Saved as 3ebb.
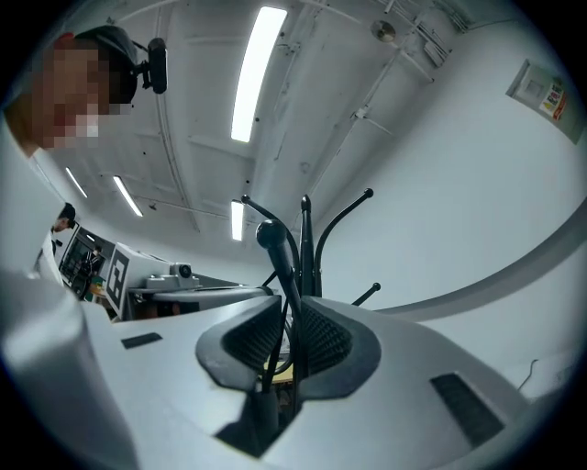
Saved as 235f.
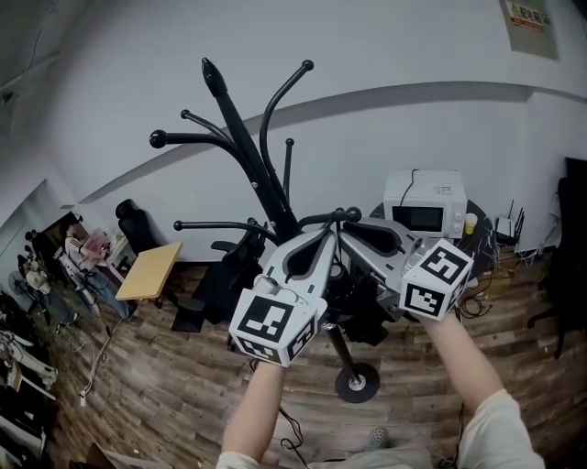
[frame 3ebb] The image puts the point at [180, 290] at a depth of 13 centimetres.
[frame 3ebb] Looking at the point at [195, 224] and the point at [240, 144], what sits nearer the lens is the point at [240, 144].
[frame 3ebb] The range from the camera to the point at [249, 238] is 349 centimetres.
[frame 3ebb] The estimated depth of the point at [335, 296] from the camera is 158 centimetres.
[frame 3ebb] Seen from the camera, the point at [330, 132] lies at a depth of 147 centimetres.
